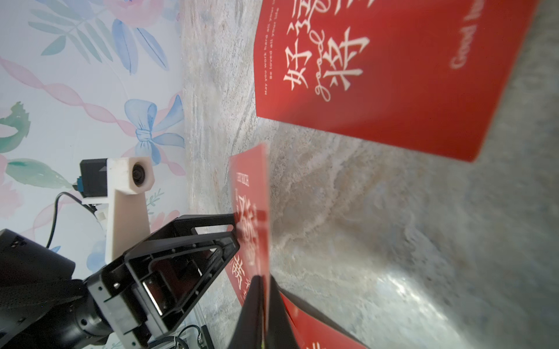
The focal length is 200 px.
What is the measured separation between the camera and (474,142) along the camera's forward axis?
65 millimetres

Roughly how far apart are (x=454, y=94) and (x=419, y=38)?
2.3cm

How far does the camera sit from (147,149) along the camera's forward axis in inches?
17.92

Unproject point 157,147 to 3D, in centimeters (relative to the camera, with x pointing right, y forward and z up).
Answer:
(-26.0, 46.7, 5.9)

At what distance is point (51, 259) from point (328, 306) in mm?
228

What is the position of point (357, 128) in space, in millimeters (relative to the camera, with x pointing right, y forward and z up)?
(45, 98, 21)

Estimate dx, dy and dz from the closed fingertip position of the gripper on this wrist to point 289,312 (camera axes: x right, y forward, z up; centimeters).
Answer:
(1.7, 6.0, -5.2)

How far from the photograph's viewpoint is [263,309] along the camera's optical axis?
7.5 cm

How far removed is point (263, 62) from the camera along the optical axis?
15.5 centimetres

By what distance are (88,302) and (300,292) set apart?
6.90 inches

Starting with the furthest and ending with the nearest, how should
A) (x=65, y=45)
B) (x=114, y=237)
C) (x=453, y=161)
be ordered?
(x=65, y=45), (x=114, y=237), (x=453, y=161)

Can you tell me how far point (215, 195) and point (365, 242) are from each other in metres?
0.228

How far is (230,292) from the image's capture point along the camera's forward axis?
0.270 m

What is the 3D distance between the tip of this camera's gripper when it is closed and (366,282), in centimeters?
5.2

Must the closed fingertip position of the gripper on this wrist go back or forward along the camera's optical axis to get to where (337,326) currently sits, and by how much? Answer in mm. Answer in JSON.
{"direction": "forward", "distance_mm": 25}

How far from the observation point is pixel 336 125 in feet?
0.354

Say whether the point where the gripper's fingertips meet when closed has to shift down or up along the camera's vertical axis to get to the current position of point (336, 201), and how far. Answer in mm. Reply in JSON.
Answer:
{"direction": "up", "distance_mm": 36}

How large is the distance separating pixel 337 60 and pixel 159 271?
0.576 ft

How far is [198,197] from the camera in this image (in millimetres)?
366

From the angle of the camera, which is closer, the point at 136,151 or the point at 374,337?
the point at 374,337

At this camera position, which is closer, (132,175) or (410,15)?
(410,15)

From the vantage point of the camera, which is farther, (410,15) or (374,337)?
(374,337)

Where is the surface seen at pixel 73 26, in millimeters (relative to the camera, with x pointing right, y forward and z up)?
(-342, 345, 246)

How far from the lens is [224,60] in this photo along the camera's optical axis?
223 mm

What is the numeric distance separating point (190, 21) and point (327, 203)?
35.2cm

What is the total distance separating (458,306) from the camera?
73mm

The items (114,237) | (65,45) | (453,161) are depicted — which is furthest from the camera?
(65,45)
